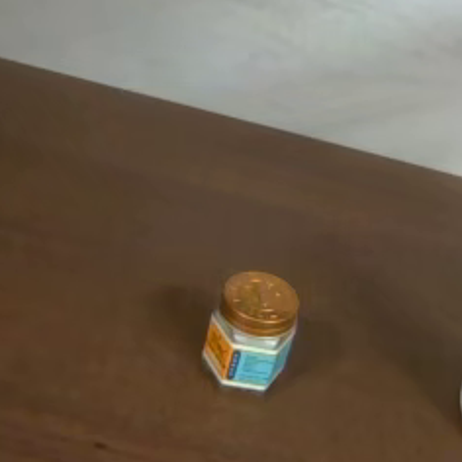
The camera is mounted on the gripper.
Prompt: Quick question, how long is the small gold-lidded jar? Round it. Tell me briefly.
Response: Somewhere around 6 centimetres.

Prompt: Could you tell me the width of the small gold-lidded jar? Round it. Tell me briefly.
Response: Roughly 4 centimetres.

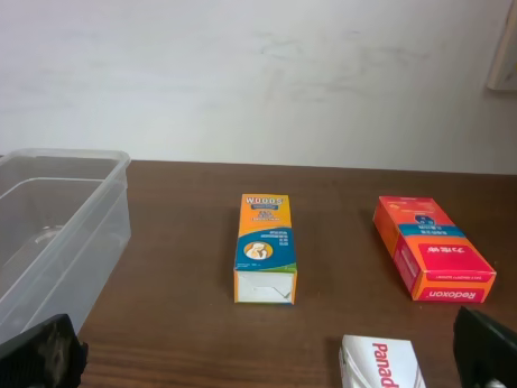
Prompt: Quick question, how long is the orange box? Round it. Tell me briefly.
Response: Somewhere around 15 centimetres.

